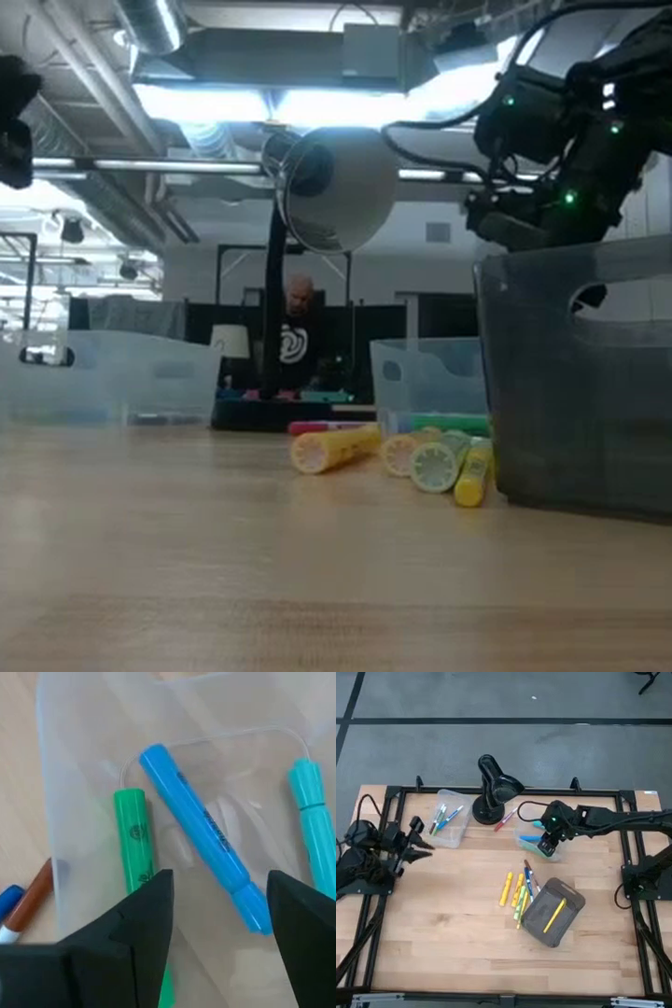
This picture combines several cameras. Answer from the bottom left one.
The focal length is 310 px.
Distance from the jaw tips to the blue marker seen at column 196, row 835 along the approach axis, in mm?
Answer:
55mm.
